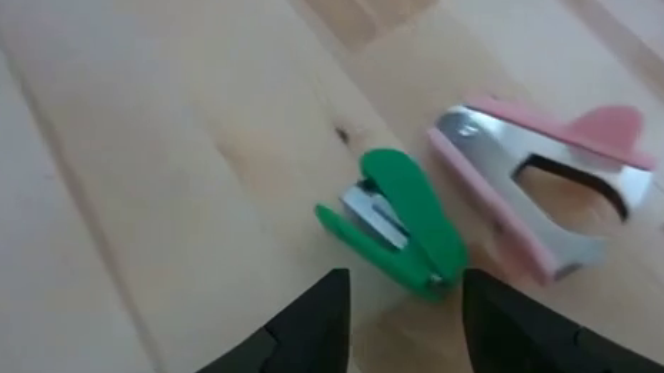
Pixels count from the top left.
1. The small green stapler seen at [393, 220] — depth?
About 11.6 centimeters.
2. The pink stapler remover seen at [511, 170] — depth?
About 11.6 centimeters.
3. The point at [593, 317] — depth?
About 11.5 centimeters.
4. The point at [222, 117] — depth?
About 14.8 centimeters.
